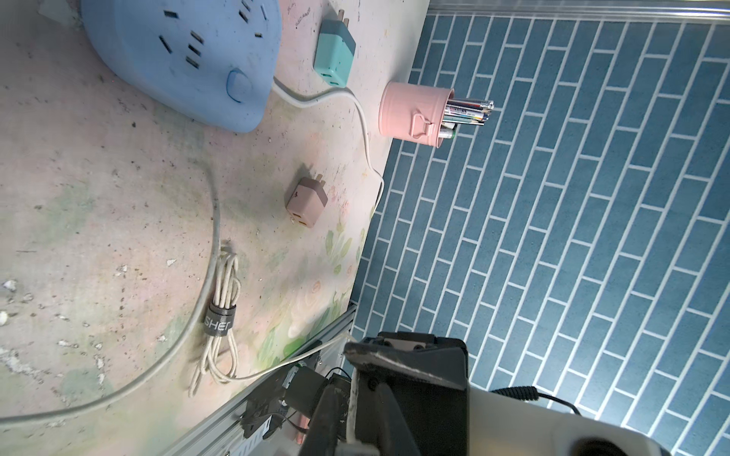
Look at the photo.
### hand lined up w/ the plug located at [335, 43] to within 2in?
no

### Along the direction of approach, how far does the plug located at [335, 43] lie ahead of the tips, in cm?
25.8cm

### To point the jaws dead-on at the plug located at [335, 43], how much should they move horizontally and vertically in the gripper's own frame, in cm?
2.1cm to the left / 14.2cm up

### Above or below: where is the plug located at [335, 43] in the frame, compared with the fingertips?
above

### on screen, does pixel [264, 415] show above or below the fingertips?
below

